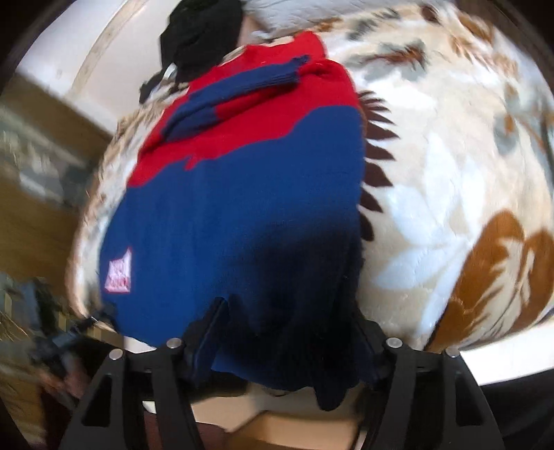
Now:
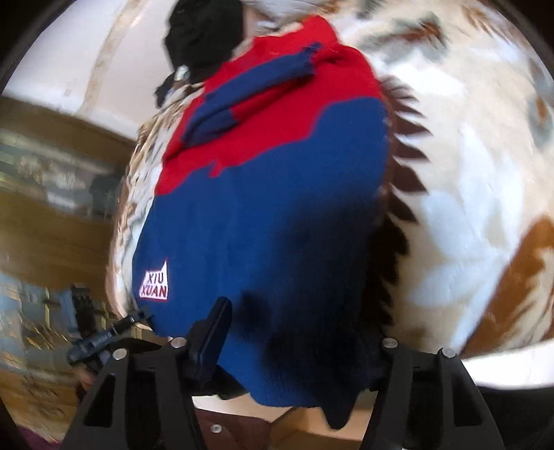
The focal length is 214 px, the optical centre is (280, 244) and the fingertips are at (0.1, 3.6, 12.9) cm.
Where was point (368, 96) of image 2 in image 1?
[347, 105]
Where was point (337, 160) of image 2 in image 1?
[313, 156]
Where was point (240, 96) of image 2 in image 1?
[224, 96]
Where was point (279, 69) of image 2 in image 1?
[265, 75]
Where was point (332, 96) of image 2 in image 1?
[314, 103]
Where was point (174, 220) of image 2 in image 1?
[145, 209]
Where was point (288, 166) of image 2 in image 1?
[266, 160]
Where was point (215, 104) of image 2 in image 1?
[198, 102]
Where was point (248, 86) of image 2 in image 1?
[236, 87]
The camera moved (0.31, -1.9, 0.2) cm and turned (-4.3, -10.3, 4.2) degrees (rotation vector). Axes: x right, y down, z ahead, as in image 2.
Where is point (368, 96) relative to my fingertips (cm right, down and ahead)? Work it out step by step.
Same point in image 1: (347, 105)
Lens distortion: too large to triangulate
Depth by eye ≈ 11.6 cm
Right of the camera ≈ 6.3 cm
Down from the camera ≈ -10.6 cm
Offset = (right, down, depth) - fingertips = (6.3, -10.6, 11.6) - (0.1, 3.6, 12.9) = (6.2, -14.2, -1.3) cm
Between the fingers? no
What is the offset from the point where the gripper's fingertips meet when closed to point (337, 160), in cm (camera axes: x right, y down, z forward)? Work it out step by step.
Same point in image 1: (313, 156)
Lens distortion: small
Corrected for the turn = (313, 156) rotated by (4.3, 10.3, -4.2) degrees = (348, 128)
Disparity in y = 128 - 160 = -32 px
Pixels from centre = 128 - 244 = -116 px
Depth = (focal length · move down - pixels from centre · move ahead) / disparity = (214 · (-1.9) - (-116) · 0.2) / (-32) = (-406.6 - (-23.2)) / (-32) = -383.4 / (-32) = 12.0 cm
Right of the camera ≈ 3.4 cm
Down from the camera ≈ -5.1 cm
Offset = (right, down, depth) - fingertips = (3.4, -5.1, 12.0) - (0.1, 3.6, 12.9) = (3.3, -8.7, -0.9) cm
Between the fingers? no
